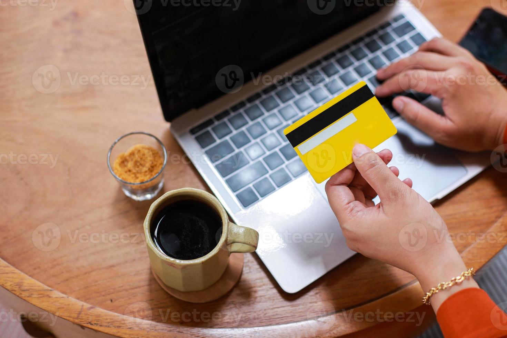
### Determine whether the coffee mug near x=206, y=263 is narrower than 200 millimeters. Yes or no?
Yes.

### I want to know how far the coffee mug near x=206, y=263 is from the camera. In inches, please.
20.9 inches.

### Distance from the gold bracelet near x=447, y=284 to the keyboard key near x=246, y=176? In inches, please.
8.4 inches.

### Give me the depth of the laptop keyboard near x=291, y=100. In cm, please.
68.0 centimeters.

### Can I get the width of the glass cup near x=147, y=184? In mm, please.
57 millimeters.

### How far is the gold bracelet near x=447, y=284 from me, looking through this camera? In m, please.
0.546 meters.

